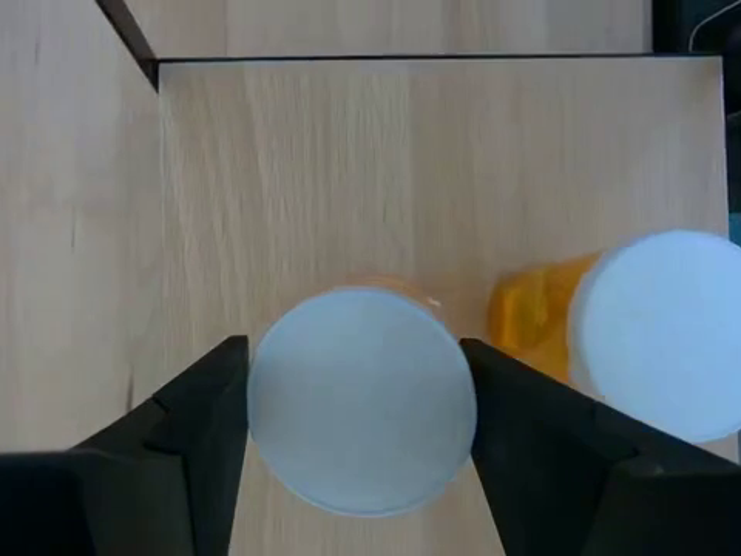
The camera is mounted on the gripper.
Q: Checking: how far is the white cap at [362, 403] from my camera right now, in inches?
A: 3.7
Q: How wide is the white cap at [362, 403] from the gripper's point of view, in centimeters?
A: 4.2
